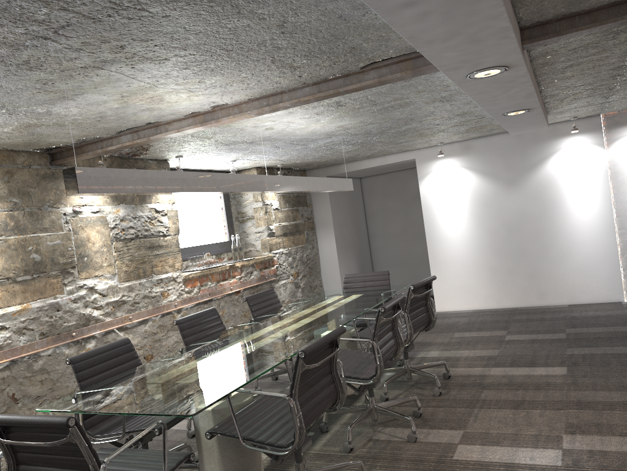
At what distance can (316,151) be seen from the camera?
592cm

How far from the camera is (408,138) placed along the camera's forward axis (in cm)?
590

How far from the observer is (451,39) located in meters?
2.14

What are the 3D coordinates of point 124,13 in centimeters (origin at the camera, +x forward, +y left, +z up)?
(181, 63, 74)

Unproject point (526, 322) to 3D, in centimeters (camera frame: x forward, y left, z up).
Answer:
(587, -231, -94)

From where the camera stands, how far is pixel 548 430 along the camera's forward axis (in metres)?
3.14

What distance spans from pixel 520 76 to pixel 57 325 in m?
3.40

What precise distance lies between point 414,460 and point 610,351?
7.86 feet

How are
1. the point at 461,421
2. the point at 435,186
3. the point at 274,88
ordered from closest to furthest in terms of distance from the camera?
the point at 274,88
the point at 461,421
the point at 435,186

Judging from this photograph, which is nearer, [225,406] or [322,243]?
[225,406]

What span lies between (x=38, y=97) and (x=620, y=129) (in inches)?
160

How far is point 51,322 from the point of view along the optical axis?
378 centimetres

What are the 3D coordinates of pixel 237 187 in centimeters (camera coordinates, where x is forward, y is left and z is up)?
(332, 46, 29)

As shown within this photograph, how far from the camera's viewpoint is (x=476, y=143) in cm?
677

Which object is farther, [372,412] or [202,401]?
[372,412]

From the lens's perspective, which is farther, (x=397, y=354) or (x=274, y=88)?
(x=397, y=354)

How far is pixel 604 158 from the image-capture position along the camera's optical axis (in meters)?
6.18

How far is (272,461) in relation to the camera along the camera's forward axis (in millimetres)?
2499

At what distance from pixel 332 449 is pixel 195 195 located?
3.55 metres

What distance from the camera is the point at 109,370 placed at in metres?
3.12

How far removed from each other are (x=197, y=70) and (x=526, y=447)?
2608mm

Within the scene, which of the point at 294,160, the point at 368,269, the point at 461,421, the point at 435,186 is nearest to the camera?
the point at 461,421

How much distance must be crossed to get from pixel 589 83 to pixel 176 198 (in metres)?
3.98
